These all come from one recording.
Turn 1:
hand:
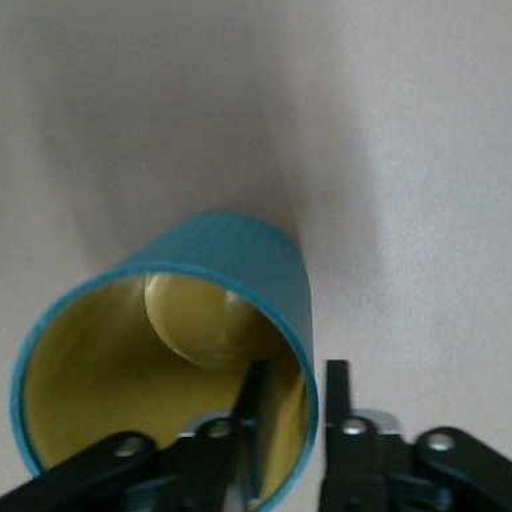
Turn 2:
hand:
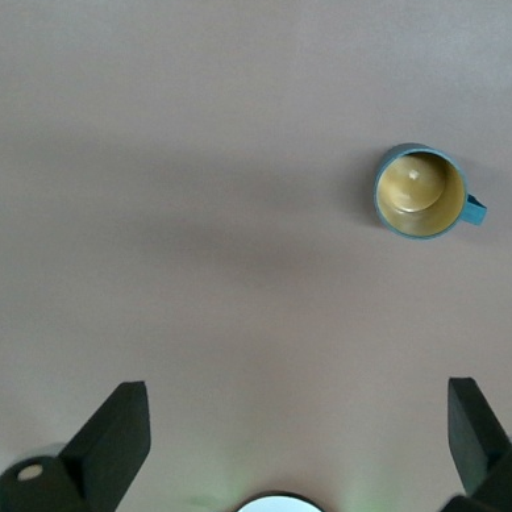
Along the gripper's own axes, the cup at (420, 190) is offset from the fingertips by 107 millimeters to the right, 30 millimeters up and 377 millimeters forward.
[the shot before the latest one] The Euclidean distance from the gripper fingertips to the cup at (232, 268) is 45 millimeters.
